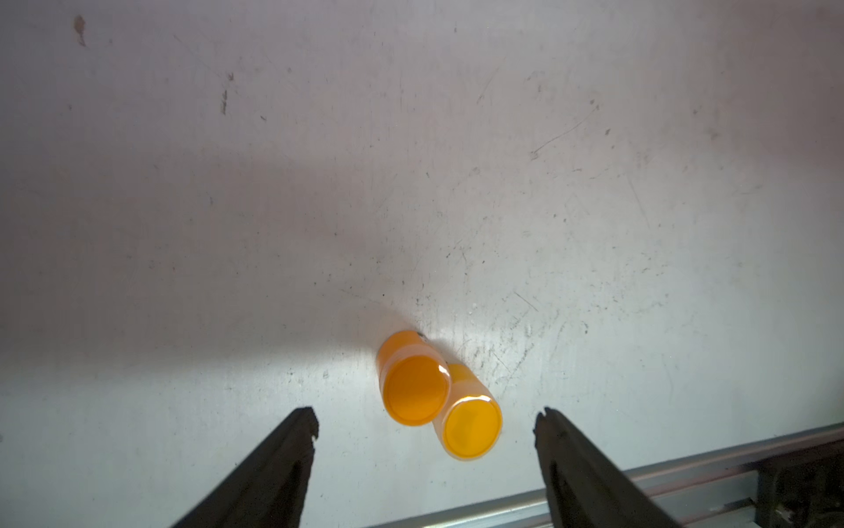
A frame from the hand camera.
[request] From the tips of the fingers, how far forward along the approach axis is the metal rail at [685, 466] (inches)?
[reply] 2.8 inches in the pointing direction.
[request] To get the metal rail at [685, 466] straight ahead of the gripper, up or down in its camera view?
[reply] Down, in the image.
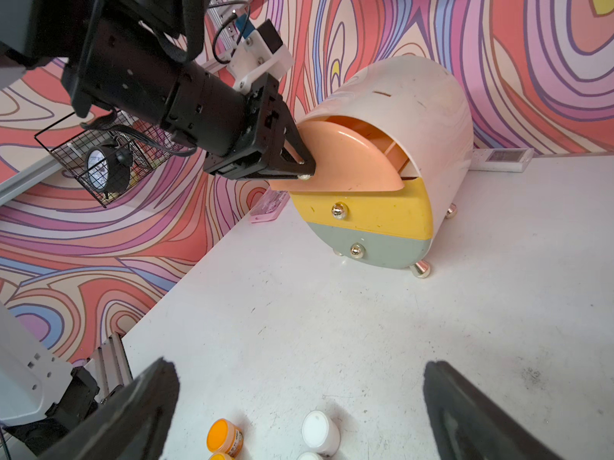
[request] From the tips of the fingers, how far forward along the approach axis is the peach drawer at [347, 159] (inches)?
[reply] 8.7 inches in the pointing direction.
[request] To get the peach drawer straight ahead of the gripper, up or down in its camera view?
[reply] Up, in the image.
